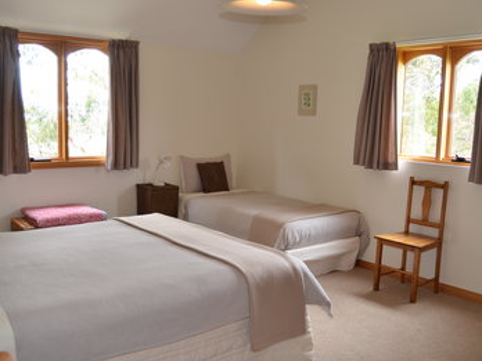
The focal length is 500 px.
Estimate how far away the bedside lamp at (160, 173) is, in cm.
531.9
